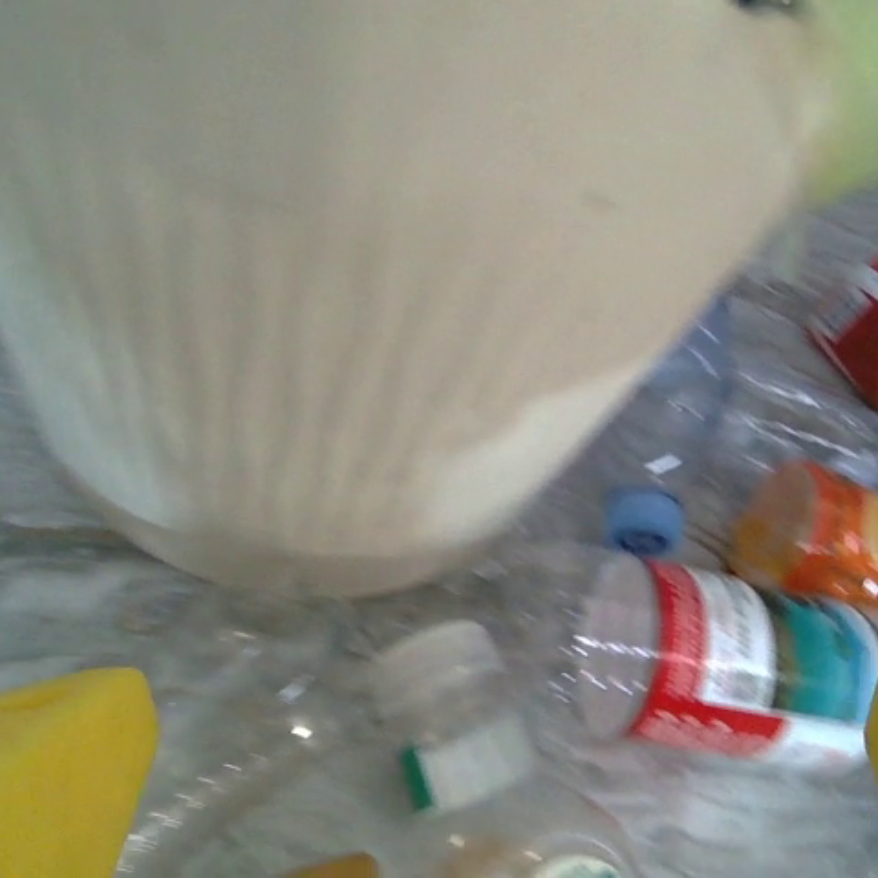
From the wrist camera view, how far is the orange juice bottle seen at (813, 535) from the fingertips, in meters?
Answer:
The gap between the jaw tips and the orange juice bottle seen at (813, 535) is about 0.226 meters.
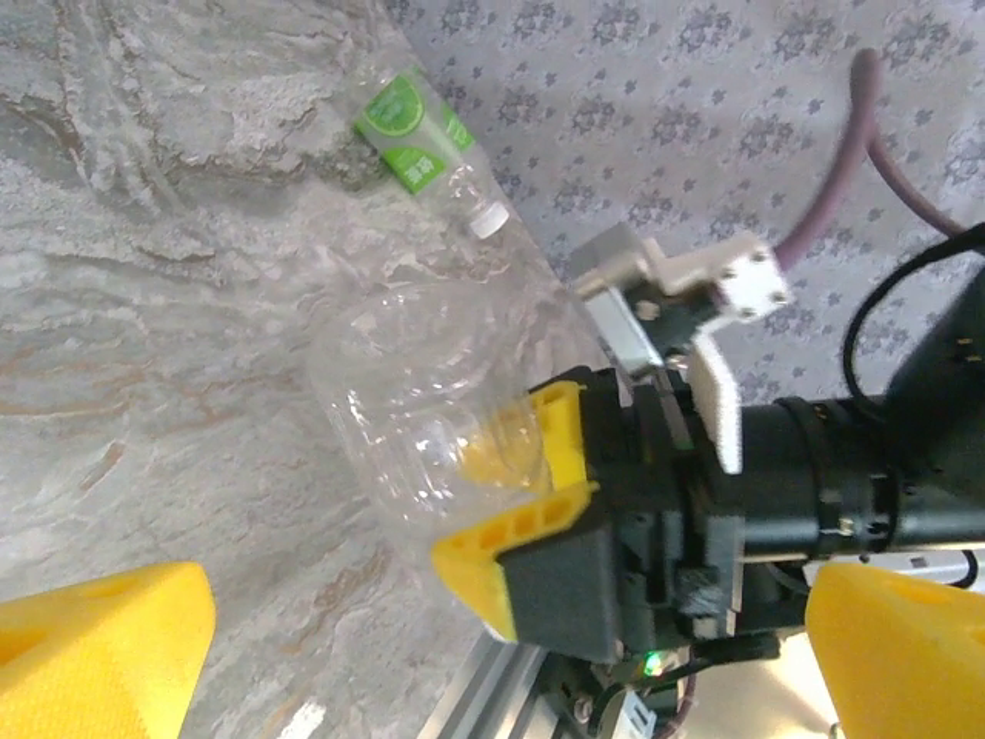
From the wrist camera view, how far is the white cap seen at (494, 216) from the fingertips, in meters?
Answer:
The gap between the jaw tips and the white cap seen at (494, 216) is about 0.440 meters.
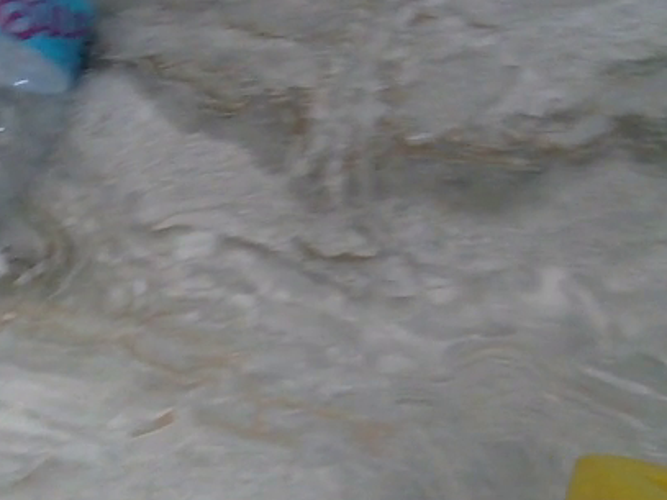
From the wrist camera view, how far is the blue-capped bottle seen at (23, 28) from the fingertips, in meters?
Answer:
The gap between the jaw tips and the blue-capped bottle seen at (23, 28) is about 0.323 meters.
